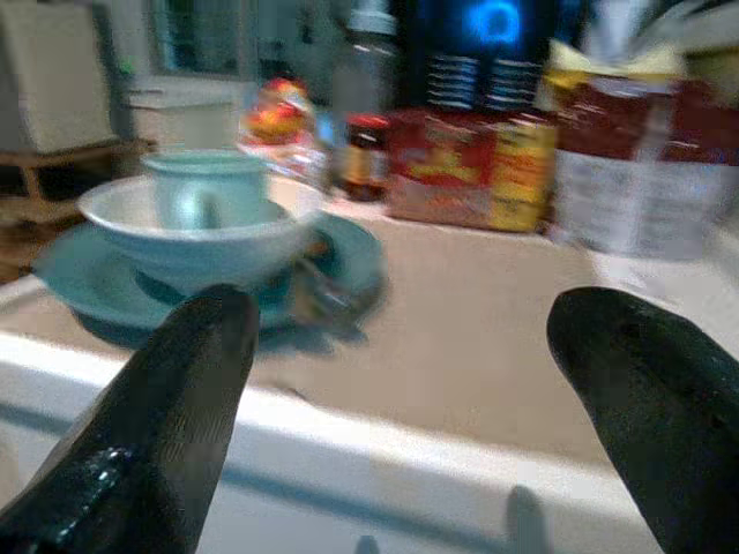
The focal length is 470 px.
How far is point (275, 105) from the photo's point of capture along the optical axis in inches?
21.62

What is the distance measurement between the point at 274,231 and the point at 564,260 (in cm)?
29.9

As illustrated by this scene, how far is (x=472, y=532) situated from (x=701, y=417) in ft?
0.610

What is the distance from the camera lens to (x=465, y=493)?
0.681 feet

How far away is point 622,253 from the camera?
477mm

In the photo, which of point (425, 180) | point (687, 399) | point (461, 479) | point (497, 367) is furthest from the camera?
point (425, 180)

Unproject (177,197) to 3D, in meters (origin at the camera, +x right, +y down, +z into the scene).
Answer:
(-0.122, -0.048, 0.298)

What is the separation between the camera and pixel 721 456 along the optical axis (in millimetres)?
59

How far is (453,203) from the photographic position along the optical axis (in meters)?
0.528

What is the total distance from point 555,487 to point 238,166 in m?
0.256

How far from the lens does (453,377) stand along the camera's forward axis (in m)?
0.268

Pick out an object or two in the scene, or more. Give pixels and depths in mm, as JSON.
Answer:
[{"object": "red box", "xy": [468, 167], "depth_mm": 512}]

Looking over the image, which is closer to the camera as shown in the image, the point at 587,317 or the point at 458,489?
the point at 587,317

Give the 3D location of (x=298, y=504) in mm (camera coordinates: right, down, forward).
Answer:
(-39, 131, 261)

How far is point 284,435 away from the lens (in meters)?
0.225

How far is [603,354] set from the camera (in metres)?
0.082

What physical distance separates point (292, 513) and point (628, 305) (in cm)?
24.3

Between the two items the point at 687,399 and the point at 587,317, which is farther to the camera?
the point at 587,317
